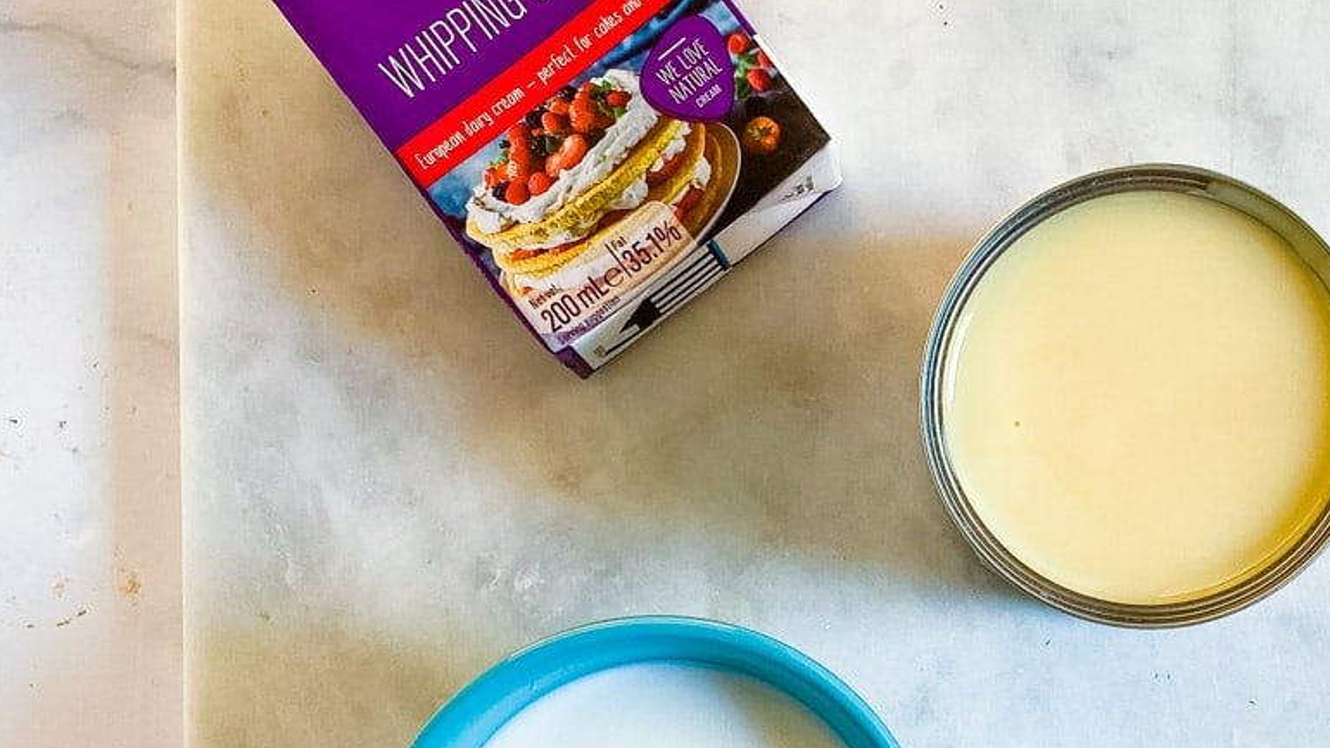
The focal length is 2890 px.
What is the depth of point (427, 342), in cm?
51.7
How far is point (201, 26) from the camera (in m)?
0.516
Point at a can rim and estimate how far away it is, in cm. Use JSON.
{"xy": [1301, 249], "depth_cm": 47.7}
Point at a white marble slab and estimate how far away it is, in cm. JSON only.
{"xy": [790, 491], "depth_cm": 51.7}
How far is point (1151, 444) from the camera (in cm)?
47.6
